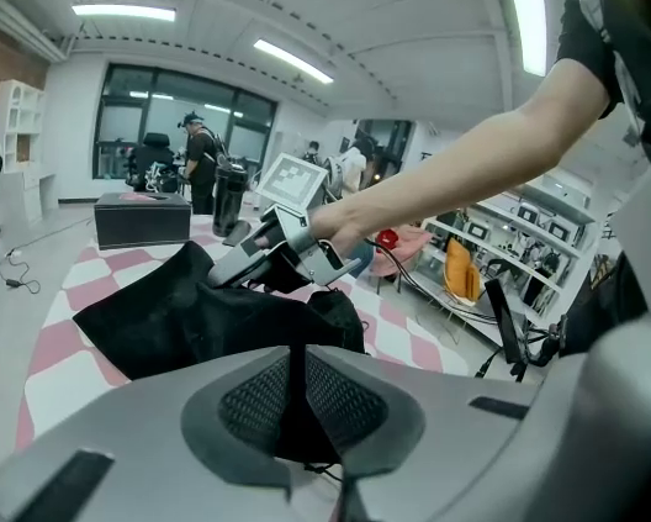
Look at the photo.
From this vantage point, how far off is pixel (438,289)?
Answer:
That's 2.3 m.
Less than 5 m from the camera: is that where pixel (181,103) is? (Y/N)
Answer:
Y
Find the distance between pixel (252,254) and the camera.
Answer:
It's 0.2 m away.
Is pixel (141,170) farther from the camera than pixel (169,98)? (Y/N)
Answer:
N
How far apart are pixel (438,289) and pixel (408,242) in real space, point to point?
Answer:
Straight line: 0.7 m.
How much distance separates the camera from pixel (178,106)?
Answer:
Approximately 2.1 m.
What depth would a depth sensor at the camera report for pixel (408,242)?
Answer:
2.3 m, roughly.
